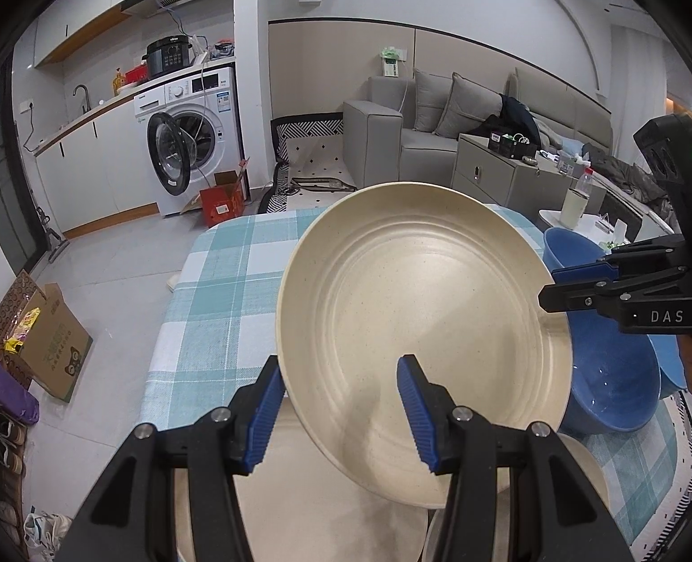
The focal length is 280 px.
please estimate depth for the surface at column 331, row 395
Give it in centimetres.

12.2

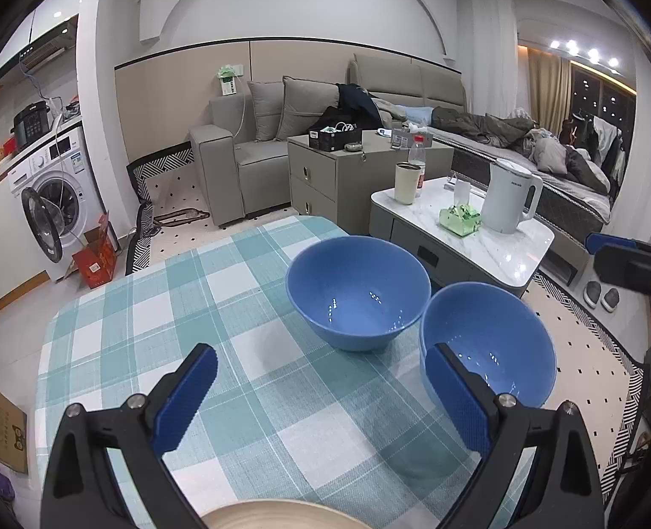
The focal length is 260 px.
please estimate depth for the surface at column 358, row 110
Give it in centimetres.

148.8

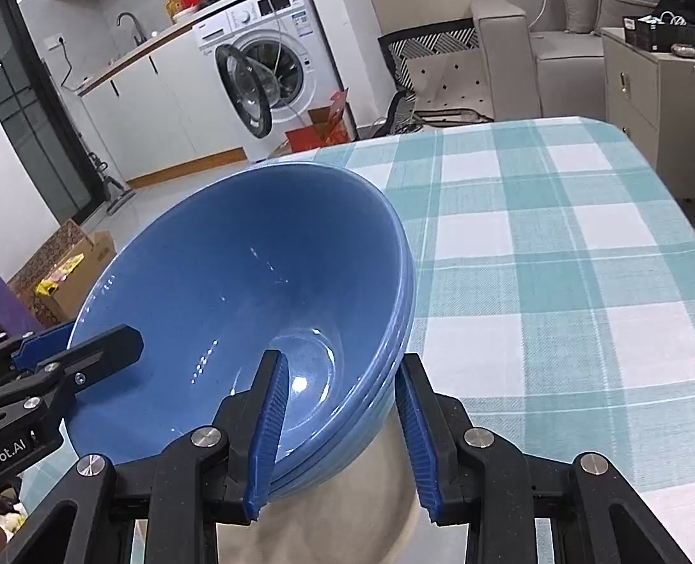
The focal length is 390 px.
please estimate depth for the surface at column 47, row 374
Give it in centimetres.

11.6

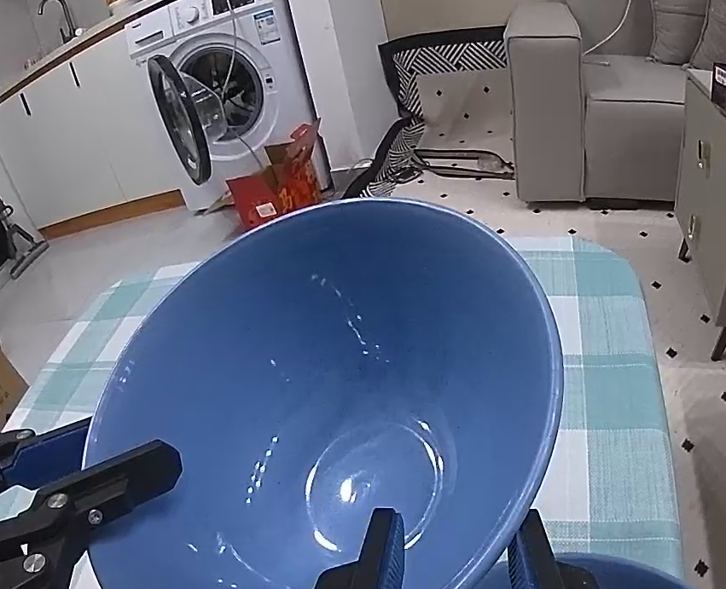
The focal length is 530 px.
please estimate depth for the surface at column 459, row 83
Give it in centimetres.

199.6

